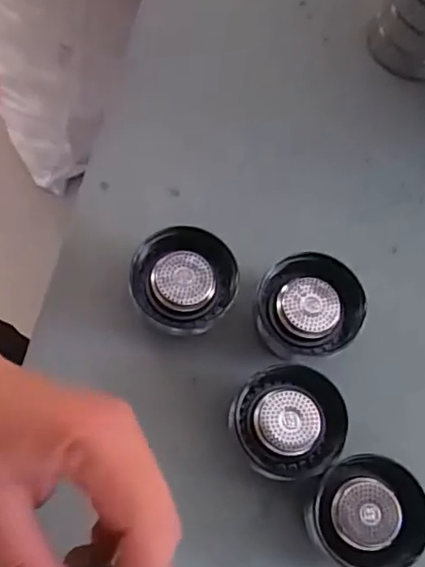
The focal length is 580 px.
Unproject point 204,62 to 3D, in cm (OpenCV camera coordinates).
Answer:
(-1.1, -19.5, 56.4)

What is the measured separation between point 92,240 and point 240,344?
0.13m

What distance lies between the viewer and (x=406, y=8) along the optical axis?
47.0 centimetres

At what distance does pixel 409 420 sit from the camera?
0.39m

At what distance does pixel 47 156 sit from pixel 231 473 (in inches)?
36.53

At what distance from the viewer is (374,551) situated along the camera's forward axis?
32.9 centimetres

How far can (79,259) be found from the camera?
40.2 cm

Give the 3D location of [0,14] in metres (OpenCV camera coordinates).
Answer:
(-0.342, -0.422, 0.966)

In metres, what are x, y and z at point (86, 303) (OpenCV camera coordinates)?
(-0.088, 0.015, 0.397)

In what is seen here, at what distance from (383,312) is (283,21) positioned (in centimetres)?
28.2

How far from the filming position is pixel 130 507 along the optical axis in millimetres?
195

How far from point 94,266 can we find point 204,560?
0.21 meters

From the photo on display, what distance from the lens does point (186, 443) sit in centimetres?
35.6

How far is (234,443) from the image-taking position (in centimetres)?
34.9

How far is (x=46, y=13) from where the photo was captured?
0.92 meters

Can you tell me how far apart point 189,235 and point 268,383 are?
108 millimetres

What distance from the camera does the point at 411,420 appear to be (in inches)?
15.18
